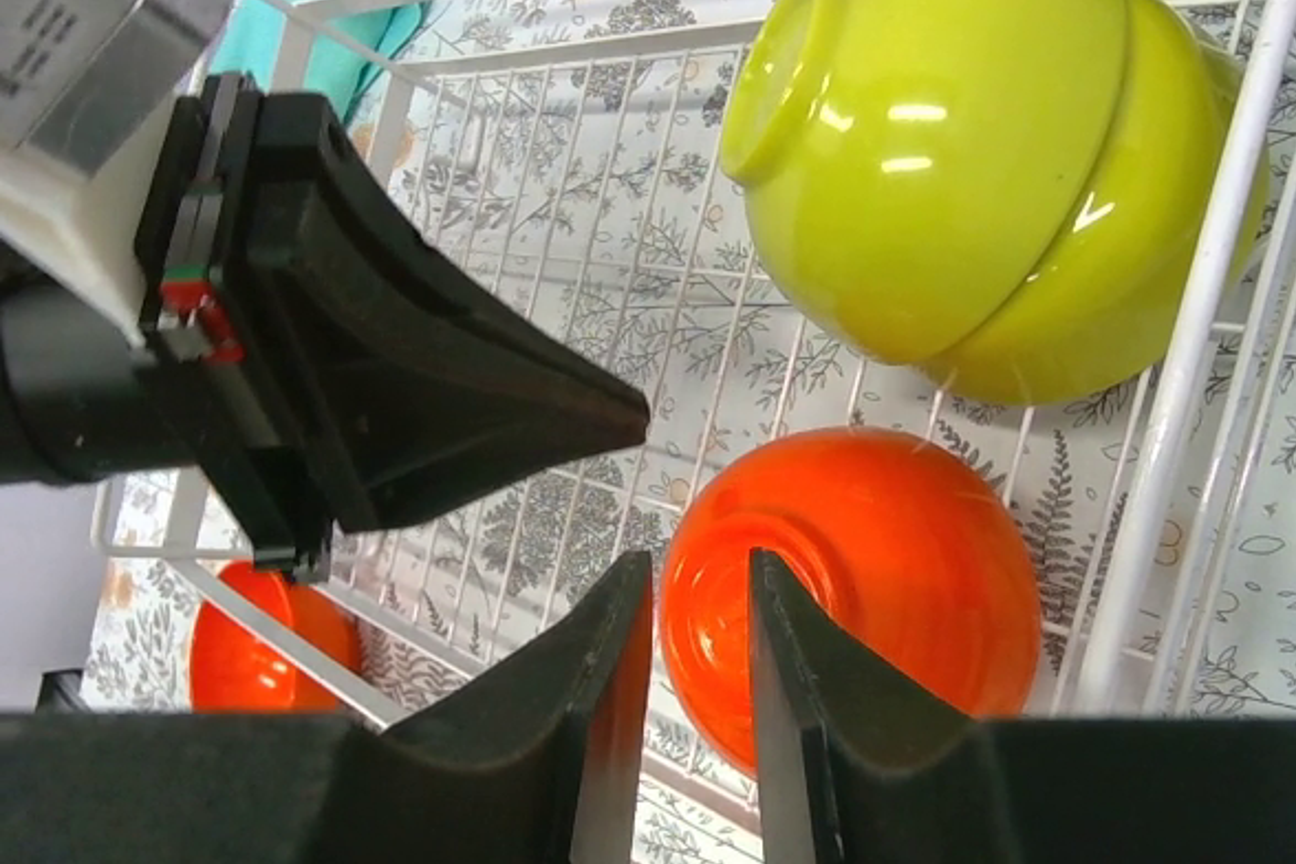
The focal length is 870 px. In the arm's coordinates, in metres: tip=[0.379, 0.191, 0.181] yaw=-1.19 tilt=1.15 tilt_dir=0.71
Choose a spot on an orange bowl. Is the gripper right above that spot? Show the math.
Orange bowl: pixel (898, 538)
Going straight down, the gripper lands at: (867, 582)
Error right in the image: about 0.004 m
Error up in the image: about 0.011 m
Image right, in the arm's axes = (cos(yaw), sin(yaw)) = (cos(-1.19), sin(-1.19)) = (0.372, -0.928)
Image up, in the arm's axes = (-sin(yaw), cos(yaw)) = (0.928, 0.372)
Move = error right * image right + error up * image up = 0.004 * (0.372, -0.928) + 0.011 * (0.928, 0.372) = (0.012, 0.000) m
New position = tip + move = (0.379, 0.191) + (0.012, 0.000) = (0.391, 0.191) m
Length of the move = sqrt(0.012^2 + 0.000^2) = 0.012 m
Lined up (within 0.02 m)? 0.012 < 0.02, so yes
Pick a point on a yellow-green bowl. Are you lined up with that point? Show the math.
Yellow-green bowl: pixel (918, 117)
Going straight down, the gripper lands at: (867, 582)
Error right in the image: about 0.028 m
Error up in the image: about 0.096 m
Image right, in the arm's axes = (cos(yaw), sin(yaw)) = (cos(-1.19), sin(-1.19)) = (0.372, -0.928)
Image up, in the arm's axes = (-sin(yaw), cos(yaw)) = (0.928, 0.372)
Move = error right * image right + error up * image up = 0.028 * (0.372, -0.928) + 0.096 * (0.928, 0.372) = (0.100, 0.010) m
New position = tip + move = (0.379, 0.191) + (0.100, 0.010) = (0.479, 0.201) m
Length of the move = sqrt(0.100^2 + 0.010^2) = 0.100 m
Lined up (within 0.02 m)? 0.100 >= 0.02, so no
